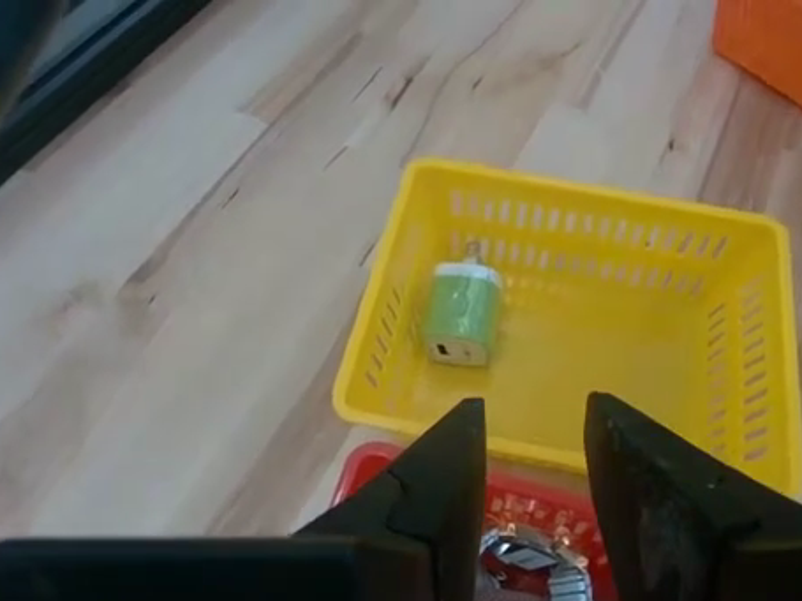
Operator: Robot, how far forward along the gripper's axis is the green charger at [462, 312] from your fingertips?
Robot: 5 inches
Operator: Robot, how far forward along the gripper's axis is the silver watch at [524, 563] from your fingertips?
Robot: 2 inches
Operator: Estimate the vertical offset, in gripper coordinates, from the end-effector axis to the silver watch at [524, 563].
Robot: 3 inches down
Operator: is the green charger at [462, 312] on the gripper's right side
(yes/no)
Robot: no
